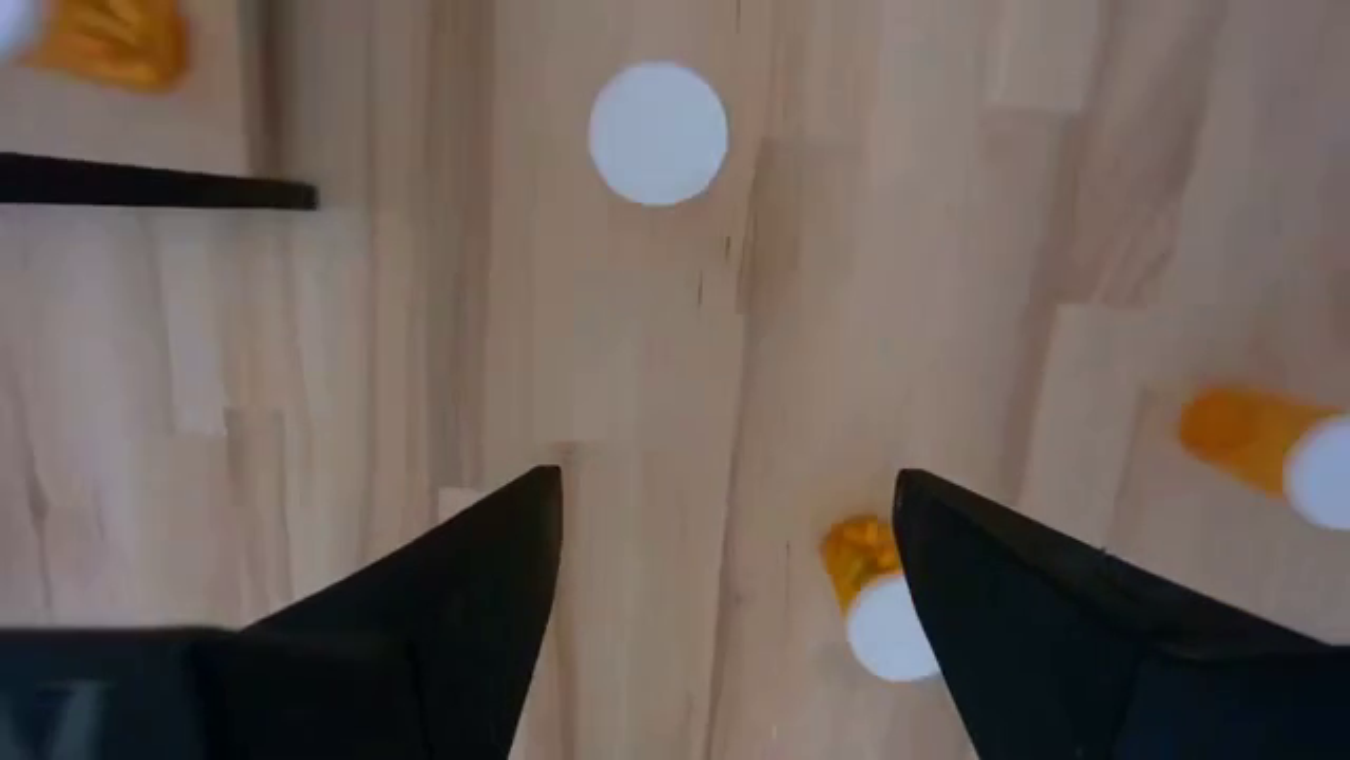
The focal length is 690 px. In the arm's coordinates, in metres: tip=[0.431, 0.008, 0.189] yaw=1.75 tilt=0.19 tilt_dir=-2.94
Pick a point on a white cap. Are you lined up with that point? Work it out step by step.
White cap: at (659, 115)
Going straight down, the gripper lands at: (706, 361)
Error right in the picture ≈ -0.018 m
Error up in the picture ≈ 0.088 m
Picture right, in the arm's axes = (cos(yaw), sin(yaw)) = (cos(1.75), sin(1.75)) = (-0.178, 0.984)
Picture up, in the arm's axes = (-sin(yaw), cos(yaw)) = (-0.984, -0.178)
Move = error right · picture right + error up · picture up = -0.018 · (-0.178, 0.984) + 0.088 · (-0.984, -0.178) = (-0.083, -0.033) m
Goal = tip + move = (0.431, 0.008) + (-0.083, -0.033) = (0.348, -0.025) m
Length of the move = √((-0.083)² + (-0.033)²) = 0.089 m
Lined up (within 0.02 m)? 0.089 ≥ 0.02, so no
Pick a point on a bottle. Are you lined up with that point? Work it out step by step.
Bottle: at (106, 41)
Going straight down, the gripper lands at: (706, 361)
Error right in the picture ≈ -0.190 m
Error up in the picture ≈ 0.111 m
Picture right, in the arm's axes = (cos(yaw), sin(yaw)) = (cos(1.75), sin(1.75)) = (-0.178, 0.984)
Picture up, in the arm's axes = (-sin(yaw), cos(yaw)) = (-0.984, -0.178)
Move = error right · picture right + error up · picture up = -0.190 · (-0.178, 0.984) + 0.111 · (-0.984, -0.178) = (-0.075, -0.207) m
Goal = tip + move = (0.431, 0.008) + (-0.075, -0.207) = (0.356, -0.199) m
Length of the move = √((-0.075)² + (-0.207)²) = 0.220 m
Lined up (within 0.02 m)? 0.220 ≥ 0.02, so no
